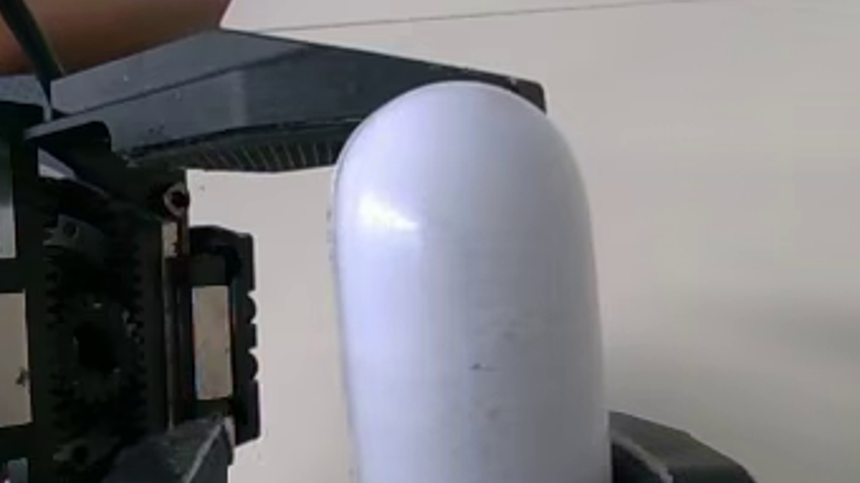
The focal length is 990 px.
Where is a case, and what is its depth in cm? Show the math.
Position in the image: (474, 398)
Edges: (348, 406), (602, 382)
Apparent size = √((602 - 348)² + (406 - 382)²) = 255 px
Physical size ≈ 2.1 cm
Distance = focal length × physical size / apparent size = 990 × 2.1 / 255 = 8.2 cm
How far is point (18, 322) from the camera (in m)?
0.136
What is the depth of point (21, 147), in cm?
13.5
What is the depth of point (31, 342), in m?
0.138
